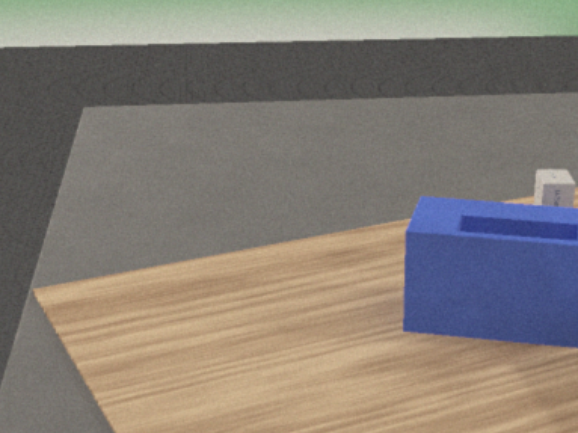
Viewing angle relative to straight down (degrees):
69
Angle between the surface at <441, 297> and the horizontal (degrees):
90
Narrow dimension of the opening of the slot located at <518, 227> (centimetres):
2.5
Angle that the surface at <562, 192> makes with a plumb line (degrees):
1
